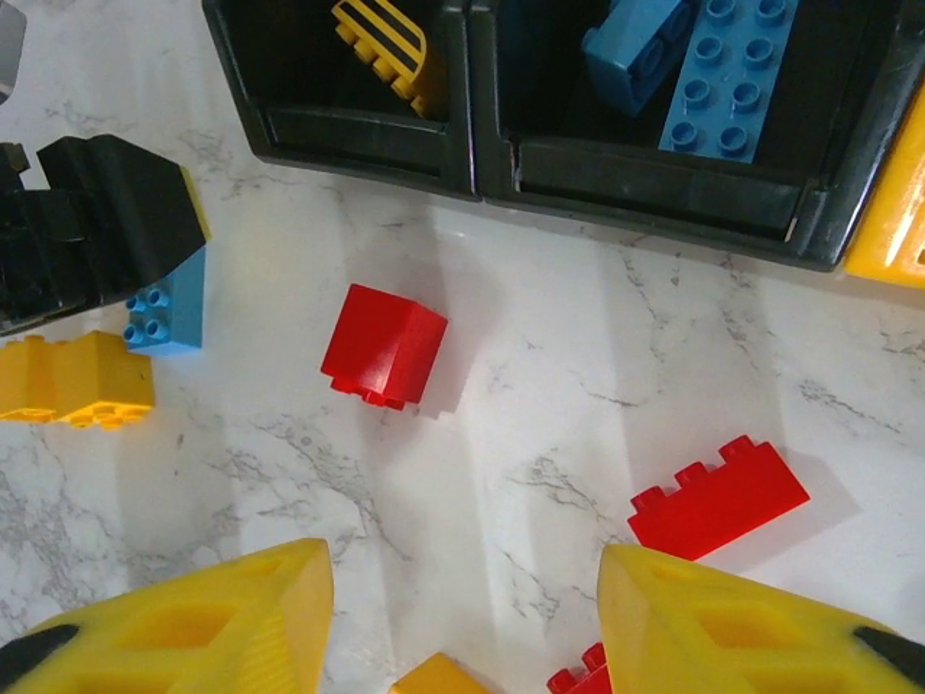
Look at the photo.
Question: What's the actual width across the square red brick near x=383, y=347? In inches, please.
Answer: 1.7 in.

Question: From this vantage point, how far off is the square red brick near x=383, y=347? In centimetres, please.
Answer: 21.8 cm.

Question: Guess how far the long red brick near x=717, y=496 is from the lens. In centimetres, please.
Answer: 16.6 cm.

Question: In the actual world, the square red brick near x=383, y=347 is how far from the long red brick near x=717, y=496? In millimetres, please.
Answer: 125 mm.

